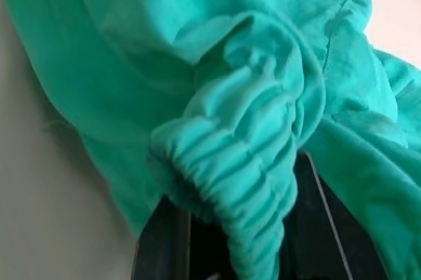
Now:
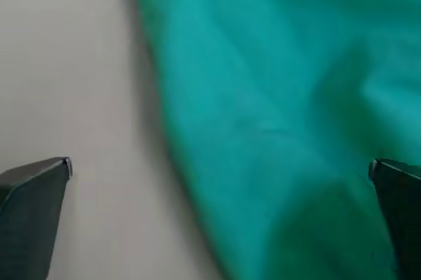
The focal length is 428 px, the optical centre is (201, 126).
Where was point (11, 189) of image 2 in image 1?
on the gripper
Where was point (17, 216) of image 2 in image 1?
on the gripper
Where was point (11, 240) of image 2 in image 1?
on the gripper
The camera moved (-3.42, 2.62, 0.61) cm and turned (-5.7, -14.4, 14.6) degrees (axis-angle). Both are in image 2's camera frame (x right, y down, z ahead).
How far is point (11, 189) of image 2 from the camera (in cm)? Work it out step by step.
In image 1: it moves with the camera, so can't triangulate
Estimated depth ≈ 7.2 cm
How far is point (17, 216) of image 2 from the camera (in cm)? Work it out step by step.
In image 1: it moves with the camera, so can't triangulate
Estimated depth ≈ 7.4 cm
